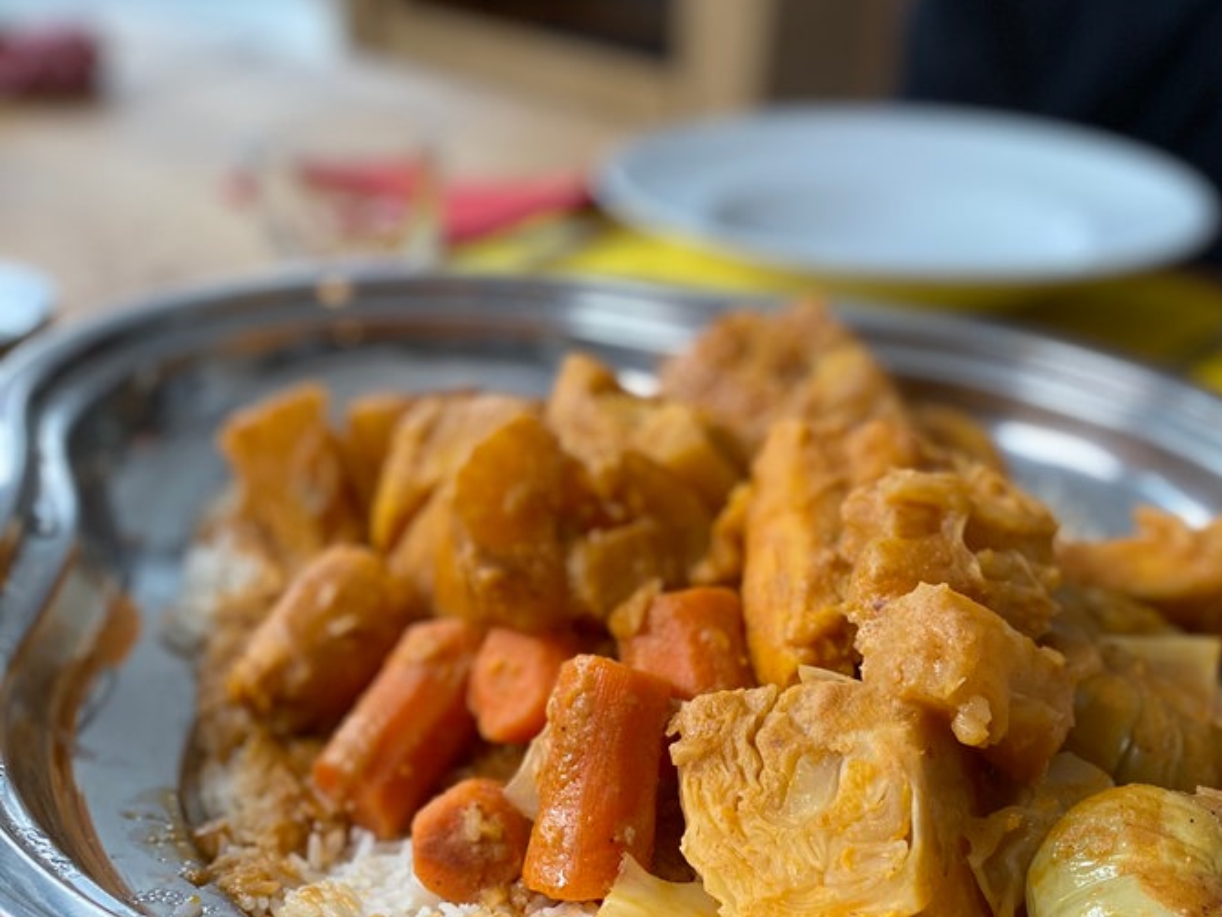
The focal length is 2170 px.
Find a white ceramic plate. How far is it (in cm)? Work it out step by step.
Location: (914, 192)
Edges: (601, 176), (1215, 209)
Size in the image = √((1215 − 601)² + (209 − 176)²) = 615 px
Real size ≈ 24.1 cm
Distance from the camera = focal length × real size / size in the image = 2170 × 24.1 / 615 = 85.0 cm
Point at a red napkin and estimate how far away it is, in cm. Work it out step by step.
Location: (459, 196)
Edges: (232, 174), (587, 203)
Size in the image = √((587 − 232)² + (203 − 174)²) = 356 px
Real size ≈ 14.4 cm
Distance from the camera = focal length × real size / size in the image = 2170 × 14.4 / 356 = 87.8 cm
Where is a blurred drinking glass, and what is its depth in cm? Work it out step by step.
Location: (353, 187)
Edges: (258, 181), (441, 192)
Size in the image = √((441 − 258)² + (192 − 181)²) = 183 px
Real size ≈ 7.0 cm
Distance from the camera = focal length × real size / size in the image = 2170 × 7.0 / 183 = 83.0 cm
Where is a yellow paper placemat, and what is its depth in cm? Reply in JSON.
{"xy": [1082, 315], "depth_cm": 80.9}
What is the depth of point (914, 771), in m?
0.502
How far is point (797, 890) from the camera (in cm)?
50.4
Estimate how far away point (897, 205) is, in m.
0.856
